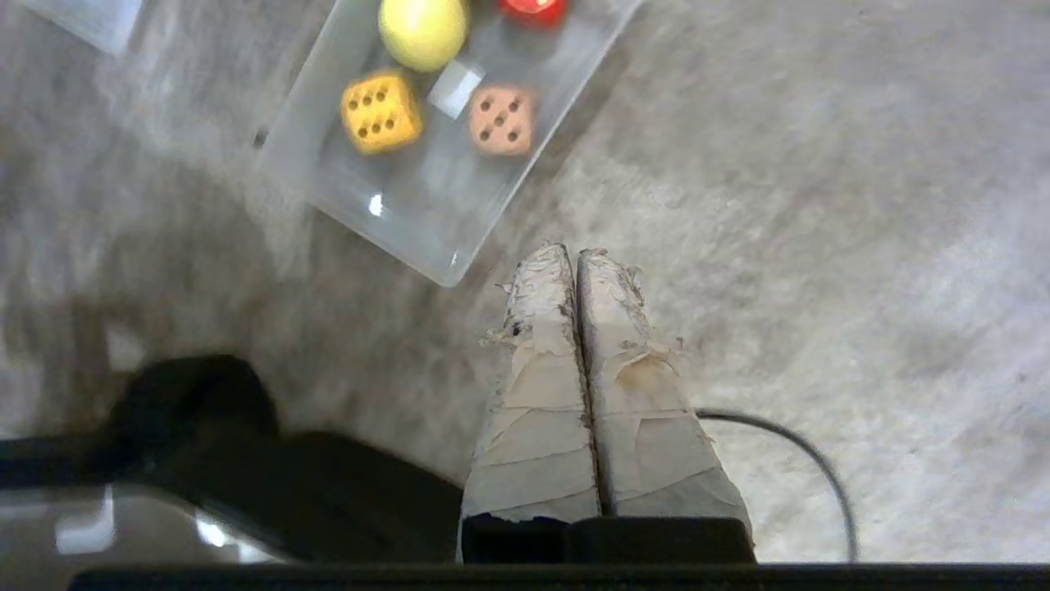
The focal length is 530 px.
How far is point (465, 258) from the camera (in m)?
0.42
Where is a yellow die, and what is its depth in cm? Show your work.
Pixel: (381, 107)
Edge pixels: (344, 125), (416, 101)
Size in pixels = √((416 - 344)² + (125 - 101)²) = 76 px
Real size ≈ 6.0 cm
Depth = focal length · real size / size in pixels = 530 · 6.0 / 76 = 41.8 cm
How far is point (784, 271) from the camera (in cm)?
47.7
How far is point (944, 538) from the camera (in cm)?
55.3
